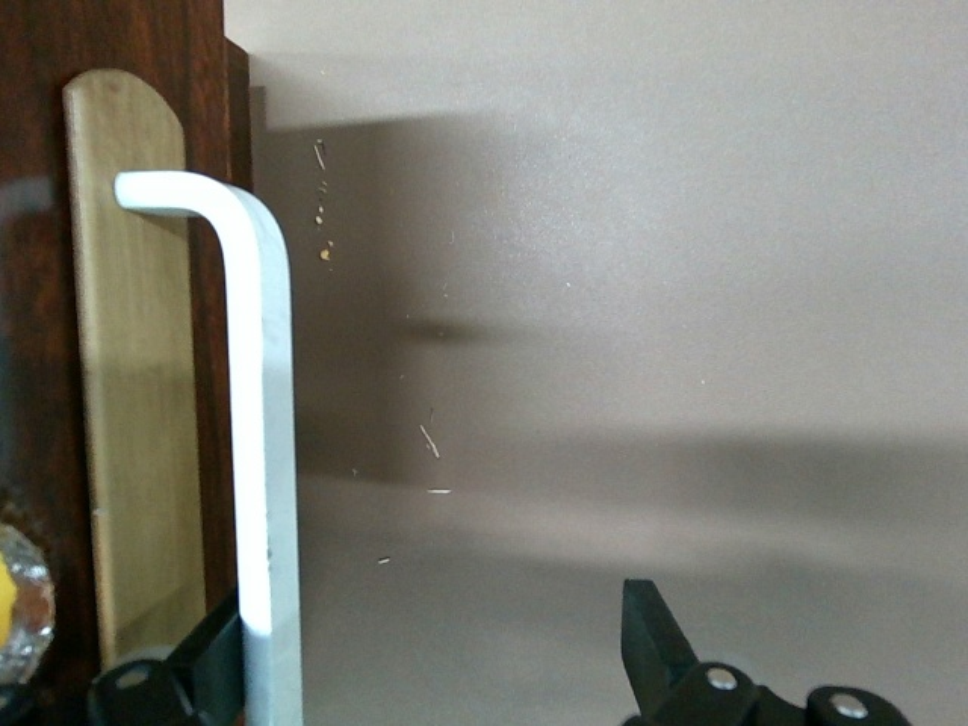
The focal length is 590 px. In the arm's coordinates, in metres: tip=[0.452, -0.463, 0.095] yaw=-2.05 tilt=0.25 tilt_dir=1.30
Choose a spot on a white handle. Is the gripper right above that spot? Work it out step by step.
White handle: at (250, 238)
Spot straight below the gripper: (522, 475)
Gap right in the image: about -0.028 m
Gap up in the image: about 0.095 m
Image right, in the arm's axes = (cos(yaw), sin(yaw)) = (cos(-2.05), sin(-2.05)) = (-0.461, -0.887)
Image up, in the arm's axes = (-sin(yaw), cos(yaw)) = (0.887, -0.461)
Move = gap right * image right + gap up * image up = -0.028 * (-0.461, -0.887) + 0.095 * (0.887, -0.461) = (0.097, -0.019) m
Target = tip + move = (0.452, -0.463) + (0.097, -0.019) = (0.549, -0.482) m
Distance to move = sqrt(0.097^2 + (-0.019)^2) = 0.099 m
Lined up (within 0.02 m)? 0.099 >= 0.02, so no
